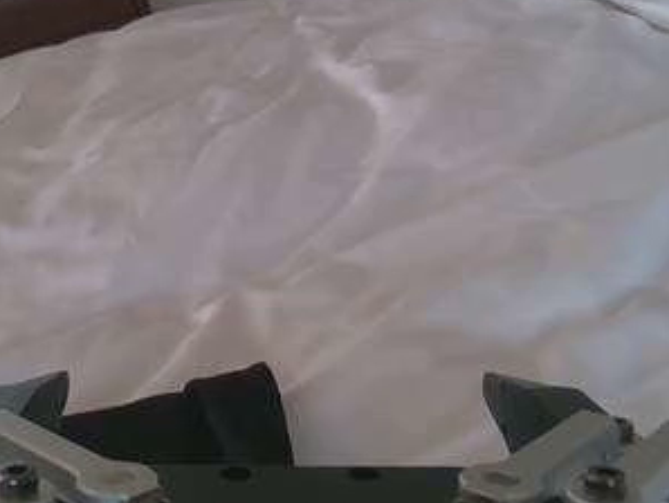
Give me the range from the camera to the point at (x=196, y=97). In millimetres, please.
about 887 millimetres
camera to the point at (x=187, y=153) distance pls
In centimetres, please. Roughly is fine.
about 71 centimetres
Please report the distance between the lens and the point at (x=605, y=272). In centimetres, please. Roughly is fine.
about 41 centimetres
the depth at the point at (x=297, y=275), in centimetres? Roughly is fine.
about 50 centimetres
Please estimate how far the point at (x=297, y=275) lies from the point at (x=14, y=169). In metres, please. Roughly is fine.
about 0.44 metres
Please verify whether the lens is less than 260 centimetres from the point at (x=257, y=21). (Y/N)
Y
